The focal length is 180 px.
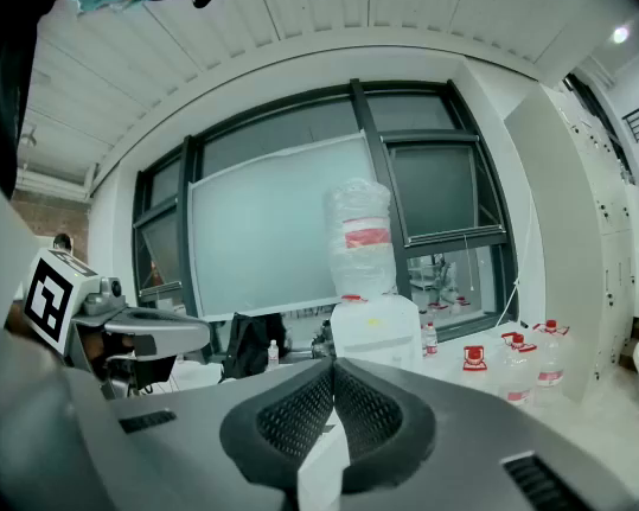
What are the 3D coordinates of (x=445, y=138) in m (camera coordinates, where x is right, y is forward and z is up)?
(0.973, 1.095, 0.956)

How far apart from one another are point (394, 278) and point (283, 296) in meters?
0.907

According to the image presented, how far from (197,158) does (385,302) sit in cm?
221.2

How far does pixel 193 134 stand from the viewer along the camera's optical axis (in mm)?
1545

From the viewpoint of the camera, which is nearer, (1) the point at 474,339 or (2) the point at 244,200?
(1) the point at 474,339

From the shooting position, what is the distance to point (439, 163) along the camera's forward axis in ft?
4.026

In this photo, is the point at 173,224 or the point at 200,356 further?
the point at 173,224

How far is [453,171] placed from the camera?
120.7 cm

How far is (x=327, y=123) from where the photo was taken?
4.574ft

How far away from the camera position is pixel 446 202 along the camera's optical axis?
47.88 inches

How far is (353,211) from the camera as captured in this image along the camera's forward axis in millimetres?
617

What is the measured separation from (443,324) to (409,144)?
1495 mm

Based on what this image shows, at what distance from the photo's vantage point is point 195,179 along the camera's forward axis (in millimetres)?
1595

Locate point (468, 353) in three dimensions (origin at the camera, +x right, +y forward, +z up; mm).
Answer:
(734, 640, -484)

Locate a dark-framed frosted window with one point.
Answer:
[270,242]

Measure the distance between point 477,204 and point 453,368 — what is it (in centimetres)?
132.7

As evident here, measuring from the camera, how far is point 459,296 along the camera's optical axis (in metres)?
1.260

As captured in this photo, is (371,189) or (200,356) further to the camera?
(200,356)
